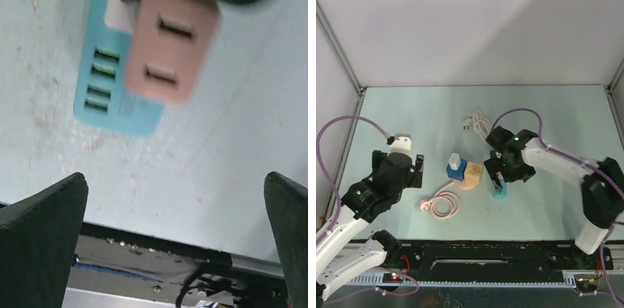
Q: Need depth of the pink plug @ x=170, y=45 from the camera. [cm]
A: I'd say 9.8 cm.
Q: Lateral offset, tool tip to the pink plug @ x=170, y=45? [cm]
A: I'd say 0.1 cm to the left.
